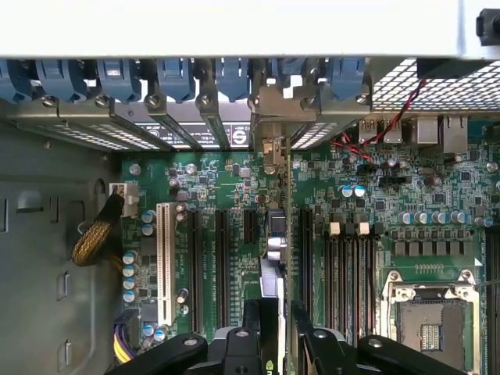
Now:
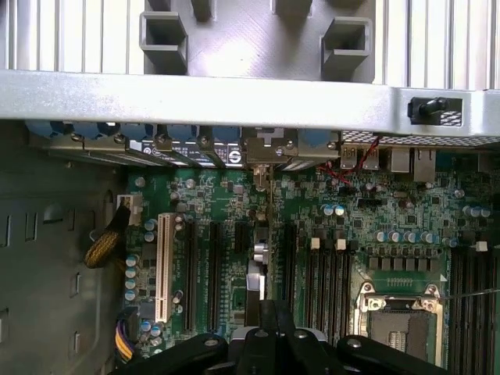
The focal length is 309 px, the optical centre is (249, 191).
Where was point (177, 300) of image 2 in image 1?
[182, 299]
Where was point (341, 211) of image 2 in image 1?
[362, 191]
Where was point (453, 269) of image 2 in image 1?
[489, 251]
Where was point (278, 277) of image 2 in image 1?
[294, 269]
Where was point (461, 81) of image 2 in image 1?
hidden
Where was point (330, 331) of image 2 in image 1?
[355, 327]
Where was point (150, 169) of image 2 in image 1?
[145, 154]
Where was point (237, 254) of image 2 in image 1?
[247, 245]
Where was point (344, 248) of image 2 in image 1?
[367, 232]
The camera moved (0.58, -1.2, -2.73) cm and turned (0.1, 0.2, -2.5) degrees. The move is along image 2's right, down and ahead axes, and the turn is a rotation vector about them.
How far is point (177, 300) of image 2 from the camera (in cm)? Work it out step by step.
In image 1: (182, 299)
Lens distortion: small
Corrected for the turn = (182, 299) rotated by (-0.1, -0.2, 2.5) degrees = (176, 297)
Parallax in y = 297 − 300 = -3 px, too small to triangulate
Depth ≈ 25.0 cm
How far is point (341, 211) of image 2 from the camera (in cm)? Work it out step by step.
In image 1: (362, 191)
Lens distortion: small
Corrected for the turn = (362, 191) rotated by (-0.1, -0.2, 2.5) degrees = (361, 196)
Parallax in x = 361 − 341 = 20 px
Pixels from centre = 361 − 249 = 112 px
Depth = (focal length × move right − pixels from centre × move ahead) / parallax = (309 × 0.58 − 112 × (-2.73)) / 20 = (179.22 − (-305.76)) / 20 = 484.98 / 20 = 24.2 cm
